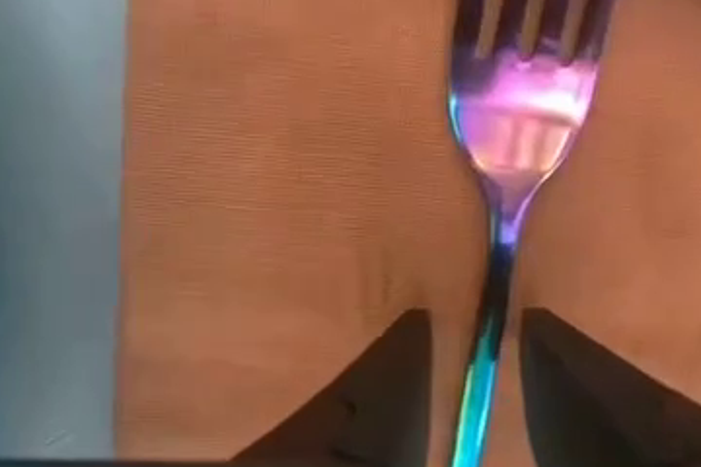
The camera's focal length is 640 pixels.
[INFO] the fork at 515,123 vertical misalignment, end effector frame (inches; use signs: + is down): -1.4
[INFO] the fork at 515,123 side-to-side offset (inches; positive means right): +0.2
